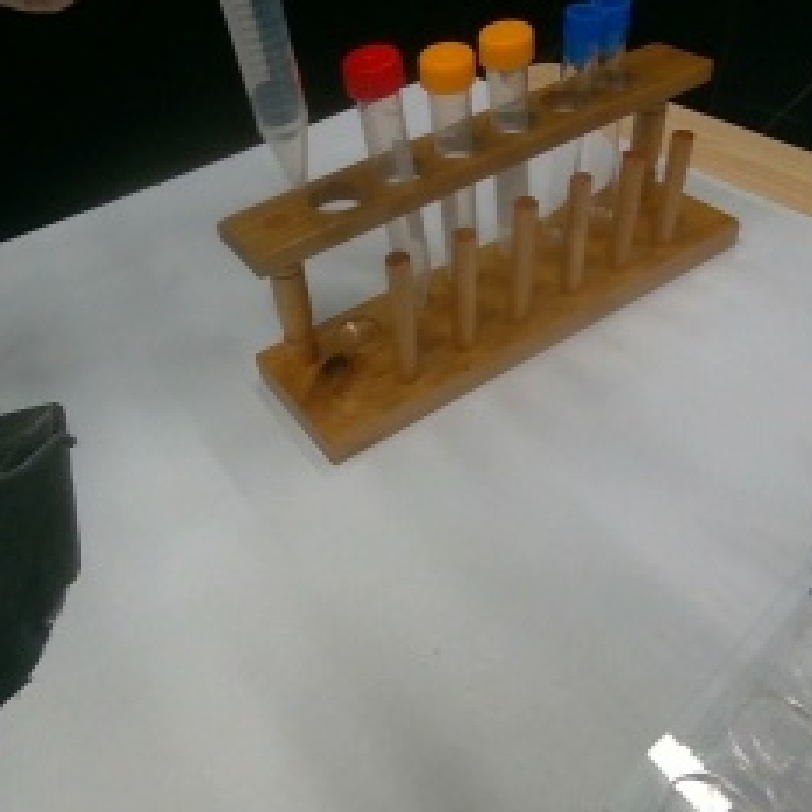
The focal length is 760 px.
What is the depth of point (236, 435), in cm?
32.8
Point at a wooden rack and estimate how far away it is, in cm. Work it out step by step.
Position in the image: (365, 369)
Edge pixels: (284, 338), (682, 175)
Apparent size = √((682 - 284)² + (338 - 175)²) = 430 px
Real size ≈ 19.2 cm
Depth = focal length · real size / apparent size = 760 · 19.2 / 430 = 33.9 cm
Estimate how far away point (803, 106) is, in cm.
139.5
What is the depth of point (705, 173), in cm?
47.7
